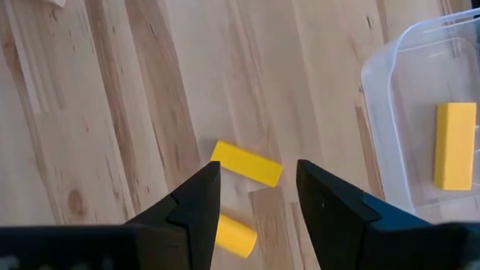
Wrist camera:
* **left or right from the fingertips to the yellow block at pixel (456, 145):** right
* **remaining stroke from the jaw tips to the yellow block at pixel (456, 145):** 5.7 in
